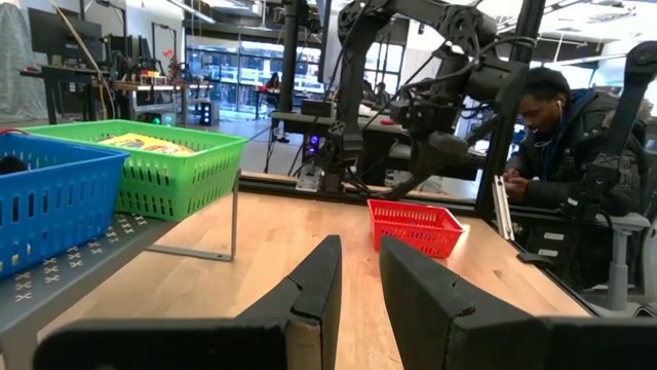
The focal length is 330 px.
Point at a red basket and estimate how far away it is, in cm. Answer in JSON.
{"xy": [434, 229], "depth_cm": 52.3}
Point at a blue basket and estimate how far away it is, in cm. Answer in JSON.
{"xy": [58, 195], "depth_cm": 18.2}
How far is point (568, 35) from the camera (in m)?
4.176
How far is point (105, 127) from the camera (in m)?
0.325
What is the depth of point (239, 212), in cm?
64.2
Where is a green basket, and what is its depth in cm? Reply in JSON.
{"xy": [169, 185], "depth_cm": 25.0}
